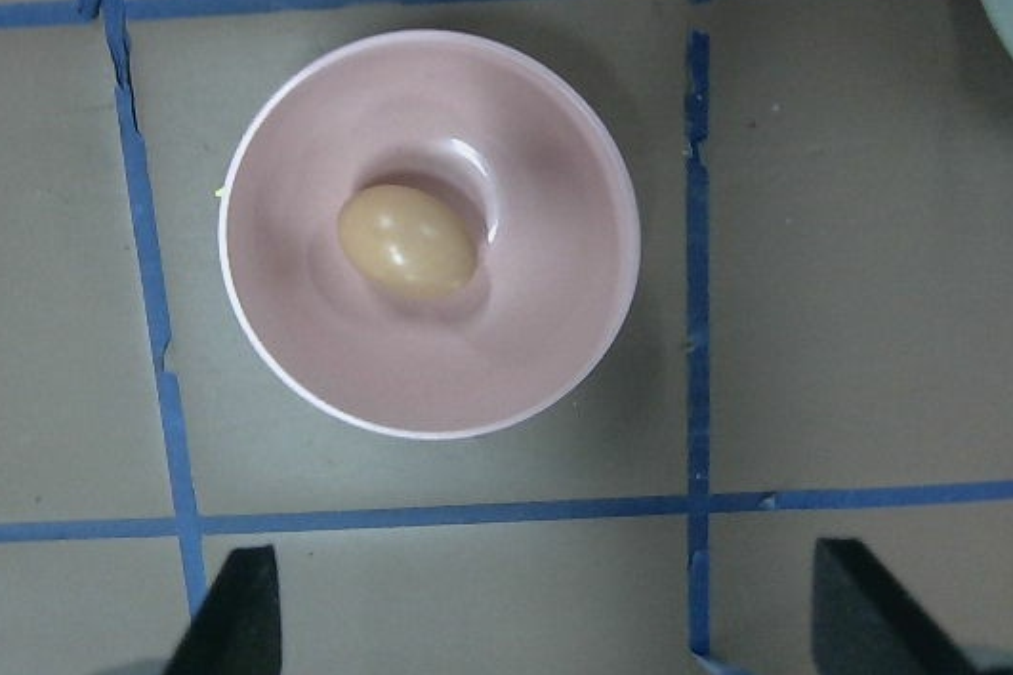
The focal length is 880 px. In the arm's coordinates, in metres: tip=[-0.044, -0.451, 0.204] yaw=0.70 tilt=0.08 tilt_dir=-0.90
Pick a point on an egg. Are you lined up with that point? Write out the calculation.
Egg: pixel (403, 239)
Going straight down, the gripper lands at: (504, 292)
Error right in the picture: about -0.040 m
Error up in the picture: about 0.027 m
Picture right, in the arm's axes = (cos(yaw), sin(yaw)) = (cos(0.70), sin(0.70)) = (0.765, 0.644)
Picture up, in the arm's axes = (-sin(yaw), cos(yaw)) = (-0.644, 0.765)
Move = error right * picture right + error up * picture up = -0.040 * (0.765, 0.644) + 0.027 * (-0.644, 0.765) = (-0.048, -0.005) m
New position = tip + move = (-0.044, -0.451) + (-0.048, -0.005) = (-0.092, -0.456) m
Length of the move = sqrt((-0.048)^2 + (-0.005)^2) = 0.048 m
Lined up (within 0.02 m)? 0.048 >= 0.02, so no
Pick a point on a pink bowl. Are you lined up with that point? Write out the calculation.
Pink bowl: pixel (447, 115)
Going straight down, the gripper lands at: (504, 292)
Error right in the picture: about -0.023 m
Error up in the picture: about 0.074 m
Picture right, in the arm's axes = (cos(yaw), sin(yaw)) = (cos(0.70), sin(0.70)) = (0.765, 0.644)
Picture up, in the arm's axes = (-sin(yaw), cos(yaw)) = (-0.644, 0.765)
Move = error right * picture right + error up * picture up = -0.023 * (0.765, 0.644) + 0.074 * (-0.644, 0.765) = (-0.065, 0.042) m
New position = tip + move = (-0.044, -0.451) + (-0.065, 0.042) = (-0.109, -0.409) m
Length of the move = sqrt((-0.065)^2 + 0.042^2) = 0.077 m
Lined up (within 0.02 m)? 0.077 >= 0.02, so no
